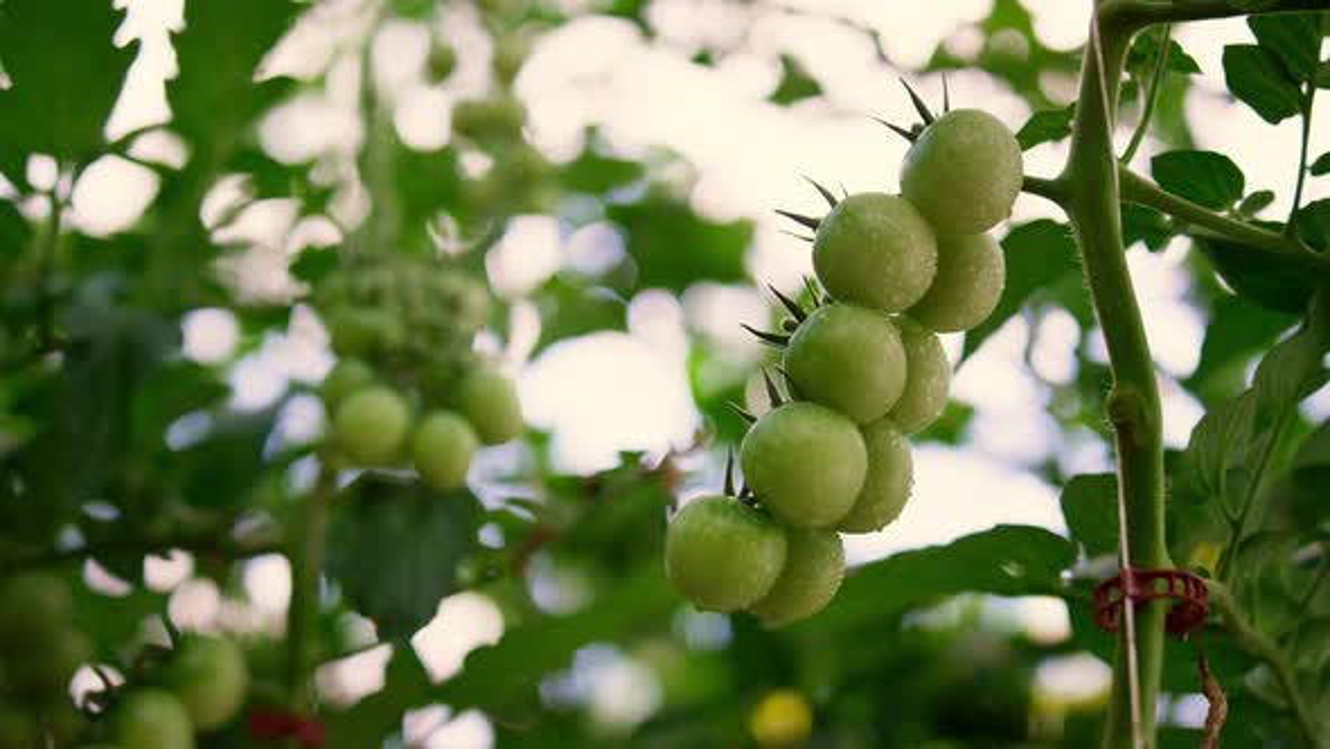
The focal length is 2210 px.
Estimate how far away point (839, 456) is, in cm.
49.0
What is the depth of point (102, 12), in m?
0.71
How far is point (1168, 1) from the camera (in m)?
0.49
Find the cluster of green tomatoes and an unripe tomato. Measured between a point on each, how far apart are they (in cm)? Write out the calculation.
Cluster of green tomatoes: at (855, 375), depth ≈ 49.4 cm
Unripe tomato: at (805, 463), depth ≈ 48.7 cm
Difference across the image ≈ 2.3 cm
Depth difference = 49.4 - 48.7 = 0.7 cm
Straight-line distance = √(difference across the image² + depth difference²) = √(2.3² + 0.7²) = 2.4 cm
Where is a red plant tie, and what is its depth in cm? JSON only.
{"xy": [1155, 589], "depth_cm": 46.7}
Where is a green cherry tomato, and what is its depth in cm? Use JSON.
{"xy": [722, 553], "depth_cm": 49.5}
